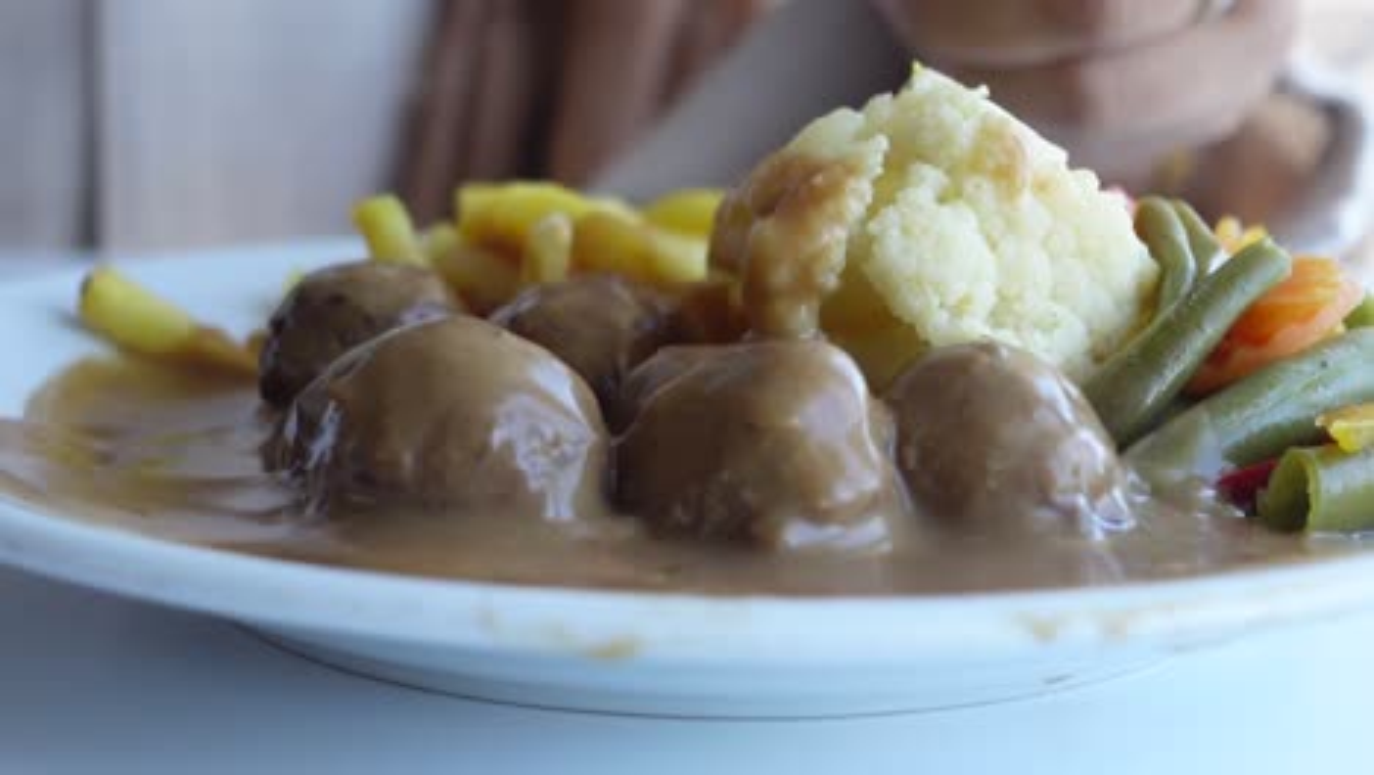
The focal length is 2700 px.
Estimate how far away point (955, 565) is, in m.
0.311
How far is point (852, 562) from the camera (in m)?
0.310
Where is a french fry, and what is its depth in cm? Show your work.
Pixel: (157, 324)
Edges: (80, 292), (256, 371)
Size in pixels = √((256 − 80)² + (371 − 292)²) = 193 px
Physical size ≈ 3.2 cm
Depth = focal length × physical size / size in pixels = 2700 × 3.2 / 193 = 44.8 cm
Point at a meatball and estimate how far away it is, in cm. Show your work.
Pixel: (447, 424)
Edges: (286, 418), (603, 433)
Size in pixels = √((603 − 286)² + (433 − 418)²) = 317 px
Physical size ≈ 3.8 cm
Depth = focal length × physical size / size in pixels = 2700 × 3.8 / 317 = 32.4 cm
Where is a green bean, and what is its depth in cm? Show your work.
Pixel: (1178, 341)
Edges: (1102, 421), (1275, 245)
Size in pixels = √((1275 − 1102)² + (421 − 245)²) = 247 px
Physical size ≈ 3.3 cm
Depth = focal length × physical size / size in pixels = 2700 × 3.3 / 247 = 36.1 cm
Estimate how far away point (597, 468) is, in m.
0.324
